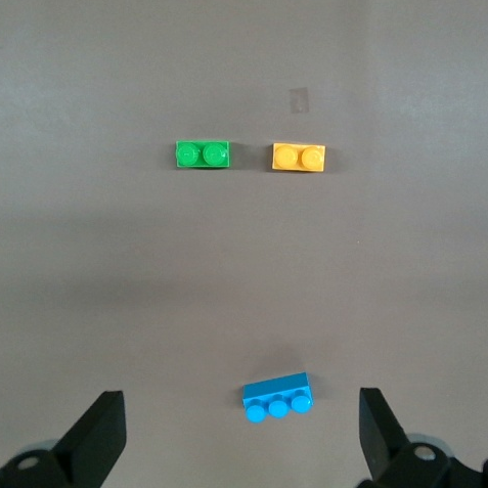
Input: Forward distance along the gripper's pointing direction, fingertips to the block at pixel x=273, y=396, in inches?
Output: 14.5
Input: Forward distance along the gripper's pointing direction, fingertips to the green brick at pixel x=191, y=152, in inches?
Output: 12.3
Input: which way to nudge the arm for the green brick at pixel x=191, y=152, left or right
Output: left
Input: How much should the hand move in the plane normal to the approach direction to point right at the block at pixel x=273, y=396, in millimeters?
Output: right 16, then down 177
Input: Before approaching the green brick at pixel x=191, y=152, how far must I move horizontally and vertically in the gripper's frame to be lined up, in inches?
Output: left 3.2, then up 5.7
